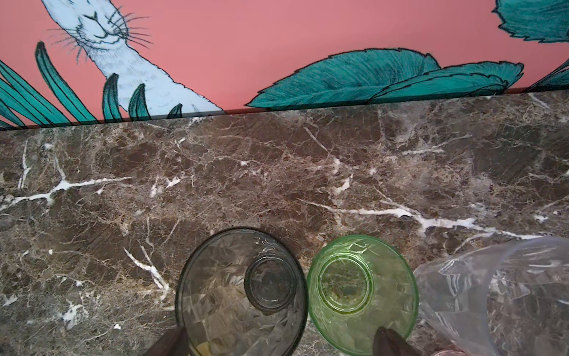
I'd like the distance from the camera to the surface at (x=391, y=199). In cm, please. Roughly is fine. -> 29 centimetres
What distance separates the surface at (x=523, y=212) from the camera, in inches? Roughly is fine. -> 11 inches
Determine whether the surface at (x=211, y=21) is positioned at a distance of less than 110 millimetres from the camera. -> Nope
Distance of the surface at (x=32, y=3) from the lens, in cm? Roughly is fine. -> 22 centimetres
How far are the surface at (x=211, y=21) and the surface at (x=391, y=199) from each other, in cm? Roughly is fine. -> 26 centimetres
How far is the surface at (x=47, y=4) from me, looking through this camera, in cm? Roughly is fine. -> 23 centimetres
